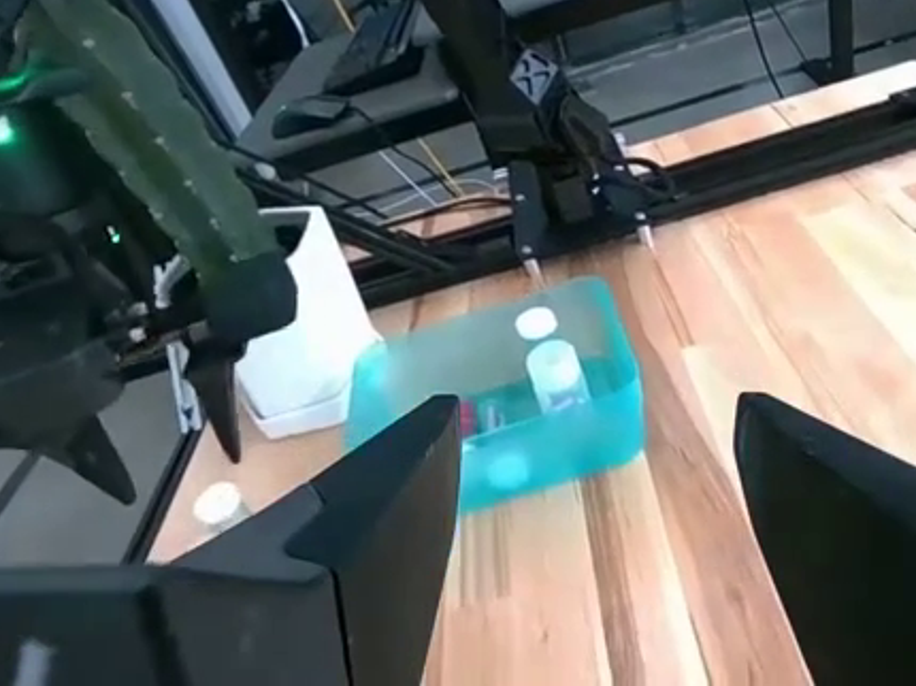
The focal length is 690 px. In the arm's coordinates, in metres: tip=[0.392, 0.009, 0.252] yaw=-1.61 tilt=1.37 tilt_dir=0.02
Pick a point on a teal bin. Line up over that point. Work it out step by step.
Teal bin: pixel (531, 450)
Spot straight below the gripper: below the picture
Error right in the picture ≈ -0.077 m
Error up in the picture ≈ 0.214 m
Picture right, in the arm's axes = (cos(yaw), sin(yaw)) = (cos(-1.61), sin(-1.61)) = (-0.039, -0.999)
Picture up, in the arm's axes = (-sin(yaw), cos(yaw)) = (0.999, -0.039)
Move = error right · picture right + error up · picture up = -0.077 · (-0.039, -0.999) + 0.214 · (0.999, -0.039) = (0.217, 0.069) m
Target = tip + move = (0.392, 0.009) + (0.217, 0.069) = (0.609, 0.078) m
Length of the move = √(0.217² + 0.069²) = 0.228 m
Lined up already (within 0.02 m)? 0.228 ≥ 0.02, so no
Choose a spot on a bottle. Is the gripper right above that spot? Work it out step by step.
Bottle: pixel (554, 363)
Spot straight below the gripper: below the picture
Error right in the picture ≈ -0.055 m
Error up in the picture ≈ 0.257 m
Picture right, in the arm's axes = (cos(yaw), sin(yaw)) = (cos(-1.61), sin(-1.61)) = (-0.039, -0.999)
Picture up, in the arm's axes = (-sin(yaw), cos(yaw)) = (0.999, -0.039)
Move = error right · picture right + error up · picture up = -0.055 · (-0.039, -0.999) + 0.257 · (0.999, -0.039) = (0.259, 0.045) m
Target = tip + move = (0.392, 0.009) + (0.259, 0.045) = (0.651, 0.054) m
Length of the move = √(0.259² + 0.045²) = 0.263 m
Lined up (within 0.02 m)? 0.263 ≥ 0.02, so no
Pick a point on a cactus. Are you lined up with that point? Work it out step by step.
Cactus: pixel (133, 111)
Spot straight below the gripper: below the picture
Error right in the picture ≈ -0.275 m
Error up in the picture ≈ 0.343 m
Picture right, in the arm's axes = (cos(yaw), sin(yaw)) = (cos(-1.61), sin(-1.61)) = (-0.039, -0.999)
Picture up, in the arm's axes = (-sin(yaw), cos(yaw)) = (0.999, -0.039)
Move = error right · picture right + error up · picture up = -0.275 · (-0.039, -0.999) + 0.343 · (0.999, -0.039) = (0.353, 0.261) m
Target = tip + move = (0.392, 0.009) + (0.353, 0.261) = (0.745, 0.270) m
Length of the move = √(0.353² + 0.261²) = 0.439 m
Lined up (within 0.02 m)? 0.439 ≥ 0.02, so no
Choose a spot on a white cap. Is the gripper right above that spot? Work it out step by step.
White cap: pixel (535, 322)
Spot straight below the gripper: below the picture
Error right in the picture ≈ -0.068 m
Error up in the picture ≈ 0.305 m
Picture right, in the arm's axes = (cos(yaw), sin(yaw)) = (cos(-1.61), sin(-1.61)) = (-0.039, -0.999)
Picture up, in the arm's axes = (-sin(yaw), cos(yaw)) = (0.999, -0.039)
Move = error right · picture right + error up · picture up = -0.068 · (-0.039, -0.999) + 0.305 · (0.999, -0.039) = (0.307, 0.056) m
Target = tip + move = (0.392, 0.009) + (0.307, 0.056) = (0.699, 0.065) m
Length of the move = √(0.307² + 0.056²) = 0.312 m
Lined up (within 0.02 m)? 0.312 ≥ 0.02, so no
